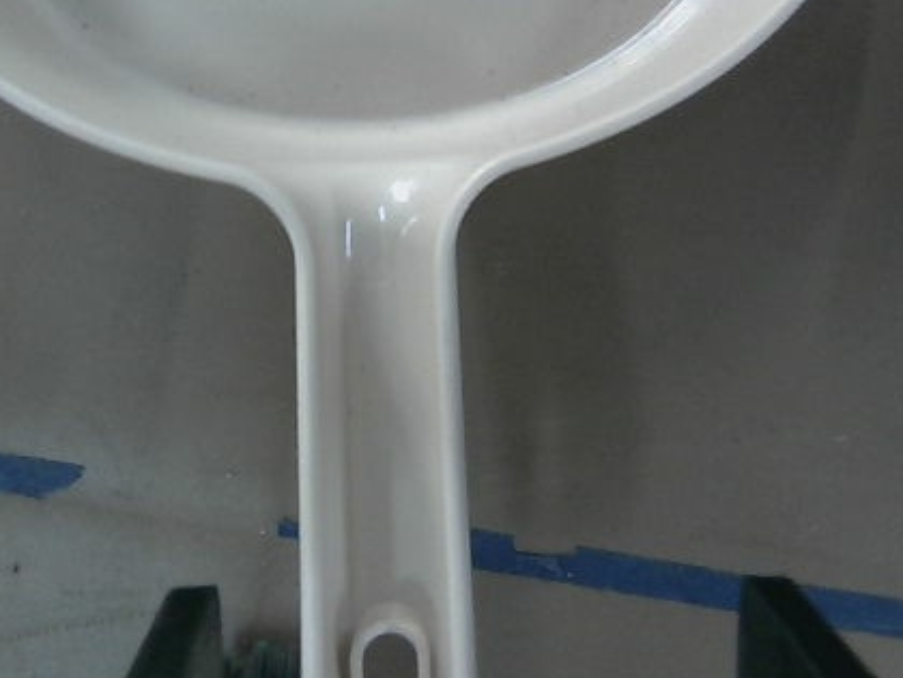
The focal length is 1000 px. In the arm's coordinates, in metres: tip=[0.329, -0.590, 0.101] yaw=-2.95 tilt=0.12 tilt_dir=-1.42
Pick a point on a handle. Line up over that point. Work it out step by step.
Handle: at (383, 483)
Going straight down, the gripper lands at: (465, 576)
Error right in the picture ≈ -0.015 m
Error up in the picture ≈ 0.016 m
Picture right, in the arm's axes = (cos(yaw), sin(yaw)) = (cos(-2.95), sin(-2.95)) = (-0.982, -0.190)
Picture up, in the arm's axes = (-sin(yaw), cos(yaw)) = (0.190, -0.982)
Move = error right × picture right + error up × picture up = -0.015 × (-0.982, -0.190) + 0.016 × (0.190, -0.982) = (0.018, -0.013) m
New position = tip + move = (0.329, -0.590) + (0.018, -0.013) = (0.347, -0.603) m
Distance to move = √(0.018² + (-0.013)²) = 0.022 m
Lined up before the move (within 0.02 m)? 0.022 ≥ 0.02, so no
